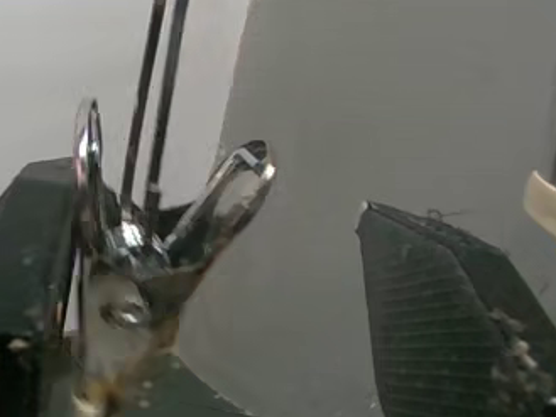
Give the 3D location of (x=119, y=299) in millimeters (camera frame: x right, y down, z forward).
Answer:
(-22, 13, 92)

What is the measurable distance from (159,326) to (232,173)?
0.027m

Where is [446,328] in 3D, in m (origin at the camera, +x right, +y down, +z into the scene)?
(0.019, 0.014, 0.083)

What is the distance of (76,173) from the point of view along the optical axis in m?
0.090

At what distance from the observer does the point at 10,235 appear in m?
0.073

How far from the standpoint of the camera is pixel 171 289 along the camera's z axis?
9.4 cm

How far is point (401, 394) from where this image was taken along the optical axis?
9.0 cm

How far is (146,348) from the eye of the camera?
10.0 cm

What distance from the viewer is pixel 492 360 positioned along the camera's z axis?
0.245ft

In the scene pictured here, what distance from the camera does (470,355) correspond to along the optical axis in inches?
3.06

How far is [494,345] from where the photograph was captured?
75mm

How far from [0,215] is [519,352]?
0.197 feet

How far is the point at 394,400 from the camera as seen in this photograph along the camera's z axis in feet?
0.301

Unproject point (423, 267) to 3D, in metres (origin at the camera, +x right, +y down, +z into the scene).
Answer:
(0.018, 0.008, 0.090)
